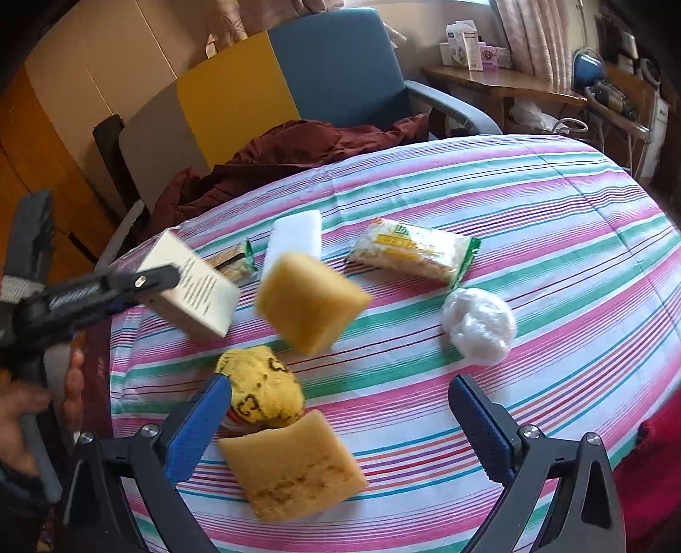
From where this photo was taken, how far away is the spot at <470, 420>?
I'd estimate 8.5 cm.
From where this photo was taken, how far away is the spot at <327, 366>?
I'd estimate 19.4 cm.
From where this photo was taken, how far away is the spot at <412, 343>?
I'd estimate 18.5 cm.
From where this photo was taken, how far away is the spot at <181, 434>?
I'd estimate 6.6 cm.
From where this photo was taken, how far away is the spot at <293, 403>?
I'd estimate 15.6 cm.
